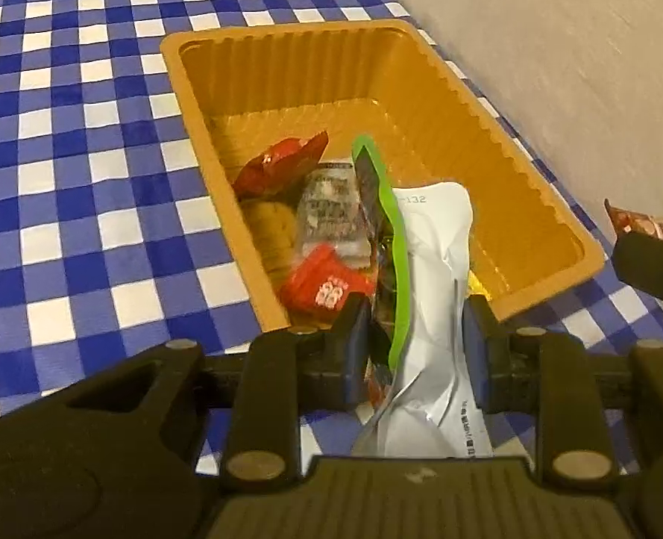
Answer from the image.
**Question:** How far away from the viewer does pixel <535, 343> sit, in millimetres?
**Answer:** 96

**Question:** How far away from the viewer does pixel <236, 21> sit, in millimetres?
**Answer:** 494

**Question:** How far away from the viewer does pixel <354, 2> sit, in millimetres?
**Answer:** 557

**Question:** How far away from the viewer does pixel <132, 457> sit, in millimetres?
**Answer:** 66

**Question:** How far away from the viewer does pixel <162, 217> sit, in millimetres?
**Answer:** 354

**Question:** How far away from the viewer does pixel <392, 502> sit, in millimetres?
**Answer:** 59

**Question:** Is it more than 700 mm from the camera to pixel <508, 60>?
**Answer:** no

